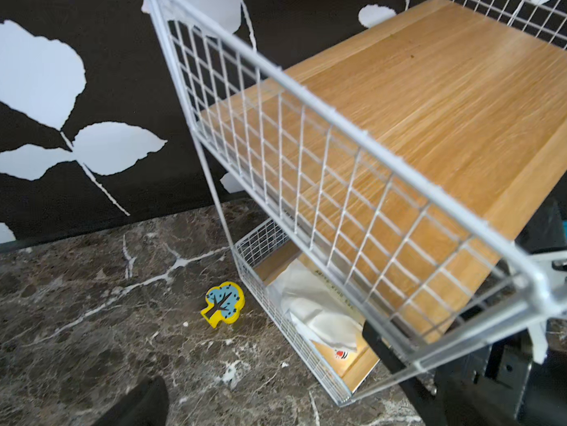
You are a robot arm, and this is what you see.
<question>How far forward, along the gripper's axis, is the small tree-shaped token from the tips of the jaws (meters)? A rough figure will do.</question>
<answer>0.22 m</answer>
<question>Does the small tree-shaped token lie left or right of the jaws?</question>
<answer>Left</answer>
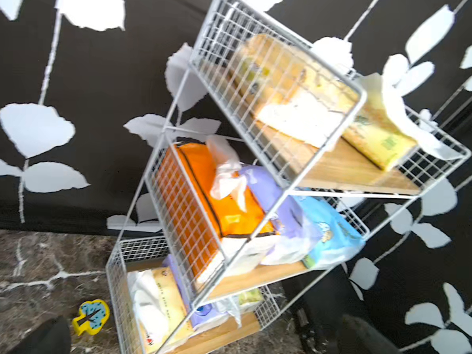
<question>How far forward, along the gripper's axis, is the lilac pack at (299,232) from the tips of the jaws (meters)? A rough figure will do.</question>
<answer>0.22 m</answer>
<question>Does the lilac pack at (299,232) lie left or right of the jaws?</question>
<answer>Right</answer>
